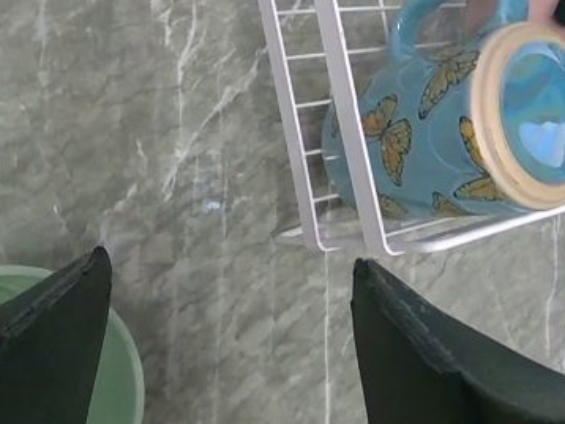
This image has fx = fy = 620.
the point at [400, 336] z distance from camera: 4.1 inches
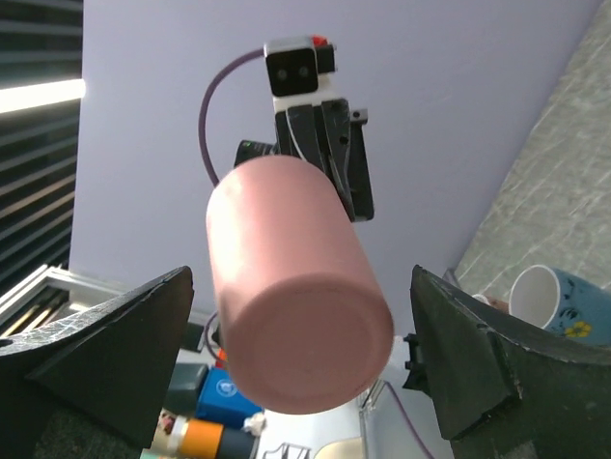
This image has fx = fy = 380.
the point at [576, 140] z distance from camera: 22.7 inches
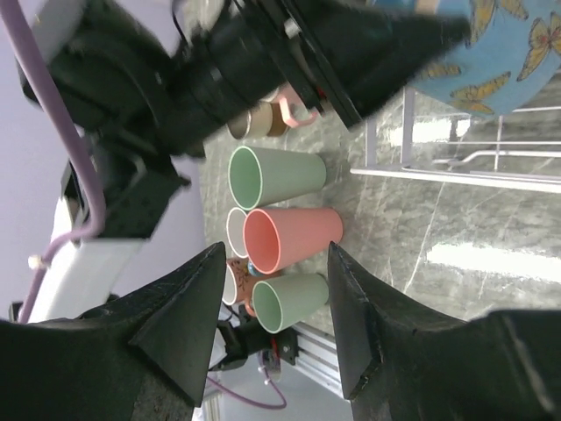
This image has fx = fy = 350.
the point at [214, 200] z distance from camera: 33.1 inches
